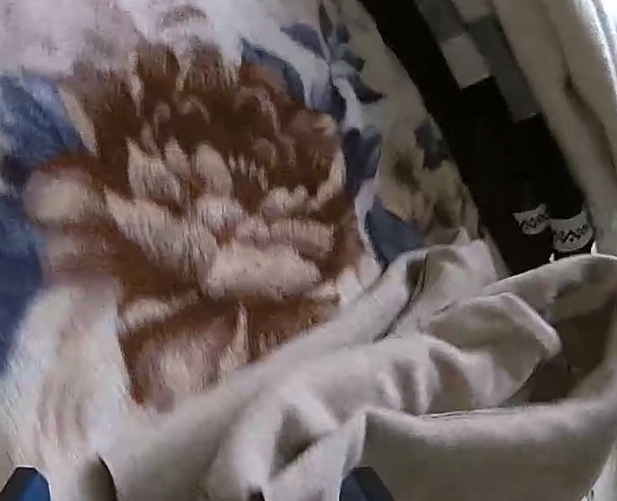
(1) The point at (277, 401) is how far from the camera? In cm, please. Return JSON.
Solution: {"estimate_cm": 14.5}
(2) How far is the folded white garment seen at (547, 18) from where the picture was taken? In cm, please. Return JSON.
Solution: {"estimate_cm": 27.1}
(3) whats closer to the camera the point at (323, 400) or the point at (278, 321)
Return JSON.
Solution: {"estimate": "point at (323, 400)"}
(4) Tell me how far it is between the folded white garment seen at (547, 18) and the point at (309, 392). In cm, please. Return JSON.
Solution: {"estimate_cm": 27.1}
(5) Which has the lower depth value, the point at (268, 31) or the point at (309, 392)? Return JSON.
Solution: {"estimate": "point at (309, 392)"}
